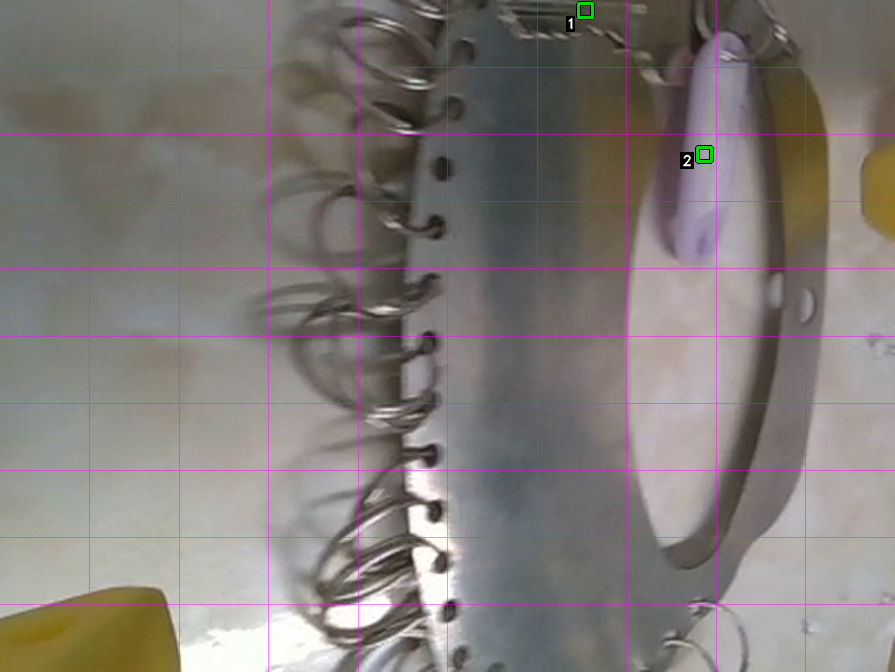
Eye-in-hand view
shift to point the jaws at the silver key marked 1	Right: 0.009 m, up: 0.052 m
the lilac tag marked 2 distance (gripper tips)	0.122 m
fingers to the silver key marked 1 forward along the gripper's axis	0.100 m
